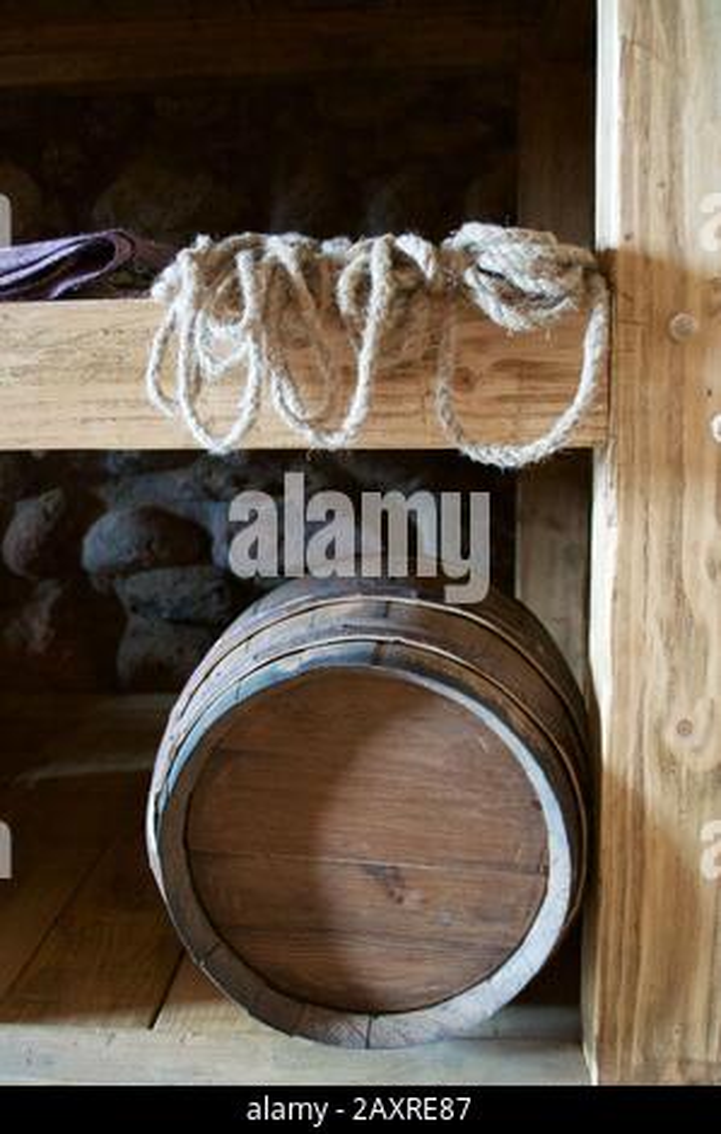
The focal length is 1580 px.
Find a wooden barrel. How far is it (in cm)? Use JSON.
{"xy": [374, 809], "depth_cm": 143.7}
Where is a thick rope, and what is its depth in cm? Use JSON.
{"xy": [365, 302], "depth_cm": 132.8}
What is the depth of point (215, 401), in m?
1.388
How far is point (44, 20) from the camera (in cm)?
198.5
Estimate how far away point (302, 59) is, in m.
2.012
